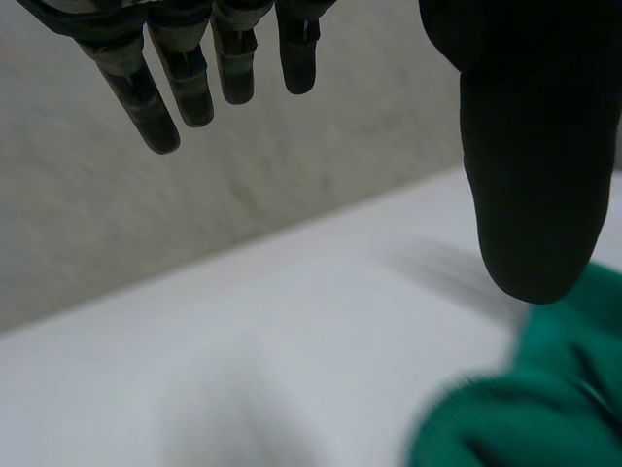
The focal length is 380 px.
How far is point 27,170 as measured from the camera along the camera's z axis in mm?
595

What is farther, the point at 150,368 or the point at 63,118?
the point at 63,118

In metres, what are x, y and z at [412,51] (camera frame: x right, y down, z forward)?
(0.222, -0.410, 0.837)

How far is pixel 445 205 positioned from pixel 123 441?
659mm

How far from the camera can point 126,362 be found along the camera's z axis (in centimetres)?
47.8

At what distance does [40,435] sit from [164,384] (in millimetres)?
127

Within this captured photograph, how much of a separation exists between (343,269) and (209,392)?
27.5 cm

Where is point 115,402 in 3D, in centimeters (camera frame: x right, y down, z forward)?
(-21.4, 18.0, 41.2)

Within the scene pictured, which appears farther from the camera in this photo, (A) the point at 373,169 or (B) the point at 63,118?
(A) the point at 373,169

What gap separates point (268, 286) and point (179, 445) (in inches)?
10.87

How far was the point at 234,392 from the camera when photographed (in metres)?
0.39

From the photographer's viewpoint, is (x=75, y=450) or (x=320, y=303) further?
(x=320, y=303)

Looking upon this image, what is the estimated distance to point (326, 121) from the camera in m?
0.79

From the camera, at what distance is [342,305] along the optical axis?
49.6 centimetres

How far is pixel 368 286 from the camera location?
530 mm

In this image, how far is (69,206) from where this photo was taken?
2.073ft

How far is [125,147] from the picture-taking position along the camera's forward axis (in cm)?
64.5
